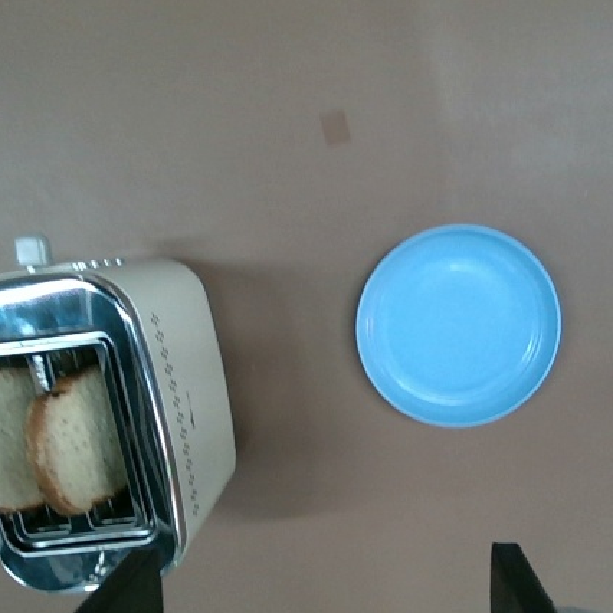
Of the two, the blue plate and the toaster, the farther is the blue plate.
The true width of the blue plate is 19.9 centimetres.
From the look of it, the slice at (74, 441) is 39.4 centimetres from the camera.
